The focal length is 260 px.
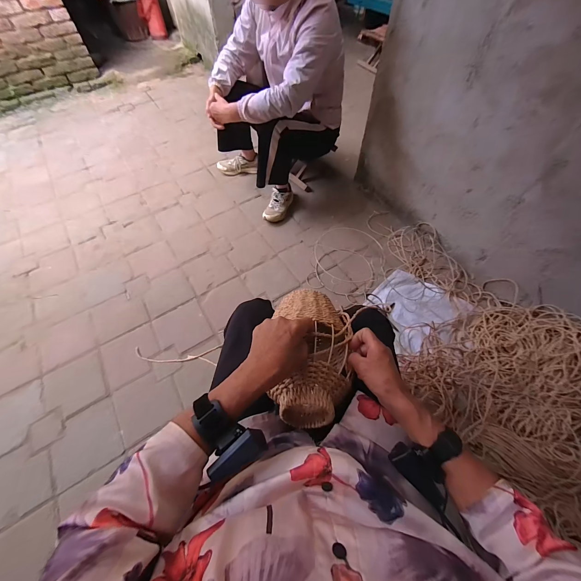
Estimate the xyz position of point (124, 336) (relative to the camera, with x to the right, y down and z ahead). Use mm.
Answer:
(-663, 184, 1049)

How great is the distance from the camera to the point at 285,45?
948 millimetres

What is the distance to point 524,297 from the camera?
1.04 metres

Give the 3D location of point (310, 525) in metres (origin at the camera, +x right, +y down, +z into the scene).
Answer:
(0.018, 0.215, 0.239)

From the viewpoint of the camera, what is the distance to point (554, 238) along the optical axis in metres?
0.86

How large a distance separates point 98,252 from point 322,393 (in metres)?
1.37

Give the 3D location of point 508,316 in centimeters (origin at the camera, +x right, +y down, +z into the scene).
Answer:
(88.5, 10.6, 106.4)

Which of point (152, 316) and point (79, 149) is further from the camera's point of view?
point (79, 149)

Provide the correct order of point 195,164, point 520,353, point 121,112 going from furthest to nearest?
point 121,112 → point 195,164 → point 520,353

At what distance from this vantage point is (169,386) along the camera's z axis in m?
0.95

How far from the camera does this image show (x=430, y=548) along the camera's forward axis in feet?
0.80

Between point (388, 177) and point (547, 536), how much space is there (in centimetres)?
134.8

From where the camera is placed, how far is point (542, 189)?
82.5cm

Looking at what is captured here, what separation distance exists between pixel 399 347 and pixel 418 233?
61.1 centimetres

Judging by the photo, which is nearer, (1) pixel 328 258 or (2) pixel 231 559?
(2) pixel 231 559

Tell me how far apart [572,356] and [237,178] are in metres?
1.70

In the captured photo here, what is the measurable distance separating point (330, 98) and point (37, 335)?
1620mm

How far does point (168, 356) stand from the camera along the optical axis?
39.43 inches

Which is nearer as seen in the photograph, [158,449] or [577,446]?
[158,449]

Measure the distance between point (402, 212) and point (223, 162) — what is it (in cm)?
106.4

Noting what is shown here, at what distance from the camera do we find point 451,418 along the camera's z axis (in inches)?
29.82

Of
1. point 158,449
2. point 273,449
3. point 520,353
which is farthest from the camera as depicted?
point 520,353

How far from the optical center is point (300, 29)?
2.891 feet
